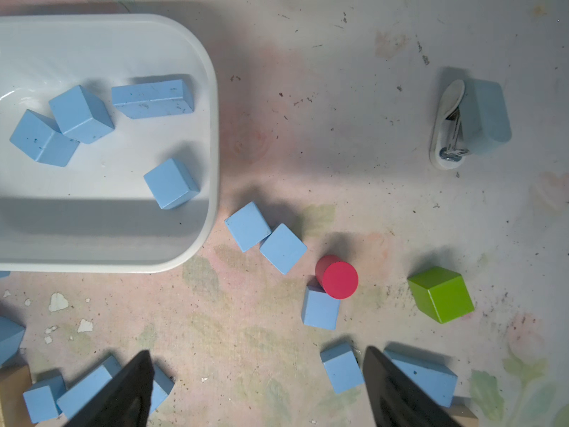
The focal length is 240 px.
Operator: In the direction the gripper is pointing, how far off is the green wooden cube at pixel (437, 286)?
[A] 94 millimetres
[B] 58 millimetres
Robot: A
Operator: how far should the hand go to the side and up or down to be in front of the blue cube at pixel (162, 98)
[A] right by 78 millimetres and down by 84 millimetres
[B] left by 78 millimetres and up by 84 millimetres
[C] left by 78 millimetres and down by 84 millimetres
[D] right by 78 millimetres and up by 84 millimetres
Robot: B
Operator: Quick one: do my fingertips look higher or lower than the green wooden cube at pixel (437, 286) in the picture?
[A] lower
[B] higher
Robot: A
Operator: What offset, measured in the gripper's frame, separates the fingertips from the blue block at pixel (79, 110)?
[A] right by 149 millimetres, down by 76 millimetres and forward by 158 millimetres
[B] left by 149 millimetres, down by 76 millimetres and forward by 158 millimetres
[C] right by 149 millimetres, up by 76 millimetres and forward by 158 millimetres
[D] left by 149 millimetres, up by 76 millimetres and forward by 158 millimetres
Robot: D
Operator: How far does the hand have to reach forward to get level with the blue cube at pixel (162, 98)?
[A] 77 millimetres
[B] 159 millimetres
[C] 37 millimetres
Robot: B
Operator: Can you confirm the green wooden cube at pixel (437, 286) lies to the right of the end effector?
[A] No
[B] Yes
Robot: B
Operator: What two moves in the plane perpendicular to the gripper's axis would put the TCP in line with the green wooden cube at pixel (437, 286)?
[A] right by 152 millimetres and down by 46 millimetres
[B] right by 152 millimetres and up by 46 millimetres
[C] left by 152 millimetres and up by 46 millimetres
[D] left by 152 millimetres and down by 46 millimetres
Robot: A
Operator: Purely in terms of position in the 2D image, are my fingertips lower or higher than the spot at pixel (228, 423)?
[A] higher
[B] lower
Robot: A
